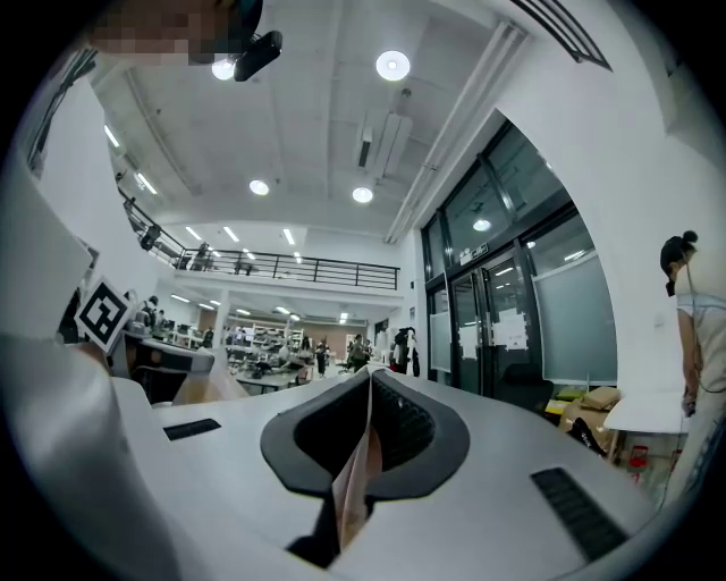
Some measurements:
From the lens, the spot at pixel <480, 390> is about 215 cm away.
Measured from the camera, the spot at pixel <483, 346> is 231 cm away.
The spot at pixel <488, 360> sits 217 cm from the camera.
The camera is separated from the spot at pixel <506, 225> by 210 cm.
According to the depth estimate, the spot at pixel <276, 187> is 475 cm from the camera.
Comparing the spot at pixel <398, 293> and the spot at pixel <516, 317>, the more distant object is the spot at pixel <398, 293>.
